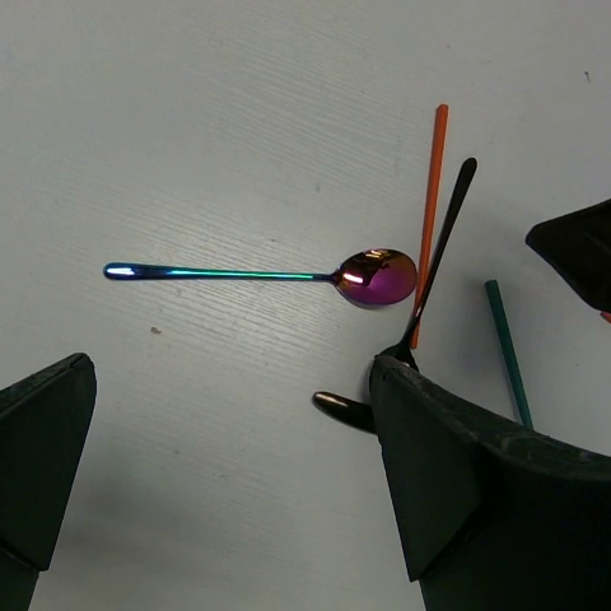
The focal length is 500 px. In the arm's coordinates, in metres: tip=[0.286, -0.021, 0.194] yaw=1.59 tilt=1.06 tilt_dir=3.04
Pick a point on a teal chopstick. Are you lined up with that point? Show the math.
Teal chopstick: pixel (494, 295)
Going straight down, the gripper lands at: (184, 379)
Error right in the picture ~ 0.226 m
Error up in the picture ~ 0.064 m
Picture right, in the arm's axes = (cos(yaw), sin(yaw)) = (cos(1.59), sin(1.59)) = (-0.019, 1.000)
Picture up, in the arm's axes = (-sin(yaw), cos(yaw)) = (-1.000, -0.019)
Move = error right * picture right + error up * picture up = 0.226 * (-0.019, 1.000) + 0.064 * (-1.000, -0.019) = (-0.068, 0.225) m
Goal = tip + move = (0.286, -0.021) + (-0.068, 0.225) = (0.218, 0.204) m
Length of the move = sqrt((-0.068)**2 + 0.225**2) = 0.235 m
Lined up (within 0.02 m)? 0.235 >= 0.02, so no
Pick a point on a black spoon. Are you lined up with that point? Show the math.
Black spoon: pixel (355, 414)
Going straight down, the gripper lands at: (184, 379)
Error right in the picture ~ 0.117 m
Error up in the picture ~ -0.022 m
Picture right, in the arm's axes = (cos(yaw), sin(yaw)) = (cos(1.59), sin(1.59)) = (-0.019, 1.000)
Picture up, in the arm's axes = (-sin(yaw), cos(yaw)) = (-1.000, -0.019)
Move = error right * picture right + error up * picture up = 0.117 * (-0.019, 1.000) + (-0.022) * (-1.000, -0.019) = (0.020, 0.117) m
Goal = tip + move = (0.286, -0.021) + (0.020, 0.117) = (0.306, 0.096) m
Length of the move = sqrt(0.020**2 + 0.117**2) = 0.119 m
Lined up (within 0.02 m)? 0.119 >= 0.02, so no
